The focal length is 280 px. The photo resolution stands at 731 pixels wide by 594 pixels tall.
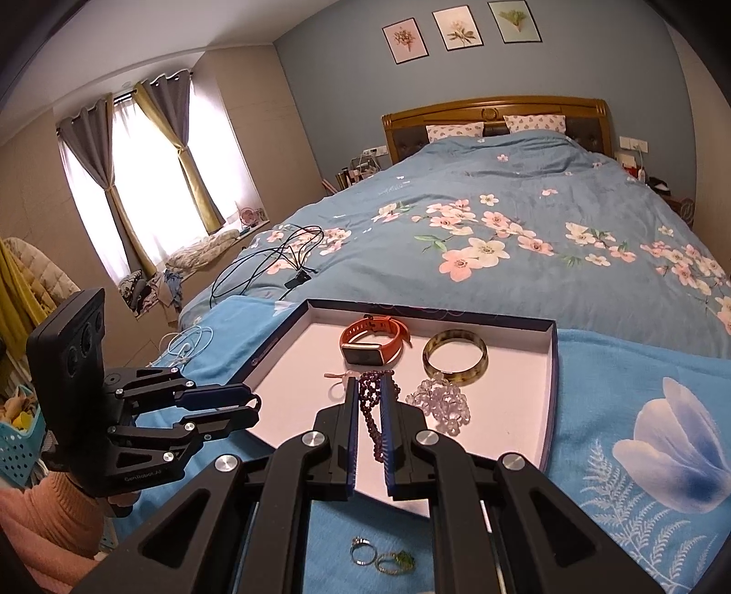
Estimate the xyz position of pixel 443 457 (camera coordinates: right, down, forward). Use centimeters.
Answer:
(2.2, 4.0, 7.0)

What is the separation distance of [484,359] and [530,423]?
0.074 m

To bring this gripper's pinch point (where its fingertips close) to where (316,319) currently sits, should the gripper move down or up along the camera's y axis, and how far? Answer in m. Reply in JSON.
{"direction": "up", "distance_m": 0.032}

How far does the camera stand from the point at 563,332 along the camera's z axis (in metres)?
0.224

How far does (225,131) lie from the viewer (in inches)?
73.51

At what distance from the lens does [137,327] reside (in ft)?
5.020

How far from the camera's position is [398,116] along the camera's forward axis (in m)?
1.871

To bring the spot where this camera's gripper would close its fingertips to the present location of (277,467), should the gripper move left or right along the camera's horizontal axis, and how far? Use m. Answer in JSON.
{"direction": "left", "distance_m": 0.026}

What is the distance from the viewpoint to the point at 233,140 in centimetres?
190.5

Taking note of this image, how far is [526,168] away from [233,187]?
97.26 inches

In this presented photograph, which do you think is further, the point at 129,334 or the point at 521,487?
the point at 129,334

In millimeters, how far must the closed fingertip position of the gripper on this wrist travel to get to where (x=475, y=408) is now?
124

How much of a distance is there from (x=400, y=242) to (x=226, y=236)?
6.619 feet

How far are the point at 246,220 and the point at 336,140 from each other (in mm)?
1174

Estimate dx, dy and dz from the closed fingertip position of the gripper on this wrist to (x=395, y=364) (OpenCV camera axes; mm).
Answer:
(27, 11, 145)

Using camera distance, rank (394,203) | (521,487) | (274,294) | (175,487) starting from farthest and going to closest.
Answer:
1. (394,203)
2. (274,294)
3. (175,487)
4. (521,487)

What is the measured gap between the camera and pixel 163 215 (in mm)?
1850

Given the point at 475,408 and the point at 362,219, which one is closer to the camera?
the point at 475,408

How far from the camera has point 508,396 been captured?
0.676 feet

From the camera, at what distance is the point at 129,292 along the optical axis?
1475 millimetres

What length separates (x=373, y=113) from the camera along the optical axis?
198.9cm

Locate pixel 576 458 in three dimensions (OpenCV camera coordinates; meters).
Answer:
(0.152, 0.103, 0.141)

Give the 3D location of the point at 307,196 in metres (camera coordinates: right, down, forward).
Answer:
(-0.615, -1.232, 2.661)

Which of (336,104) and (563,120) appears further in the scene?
(336,104)

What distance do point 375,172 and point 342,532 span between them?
8.515 ft

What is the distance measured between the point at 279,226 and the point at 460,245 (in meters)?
0.996

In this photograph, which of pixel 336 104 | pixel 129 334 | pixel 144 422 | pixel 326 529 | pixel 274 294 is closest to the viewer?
pixel 326 529
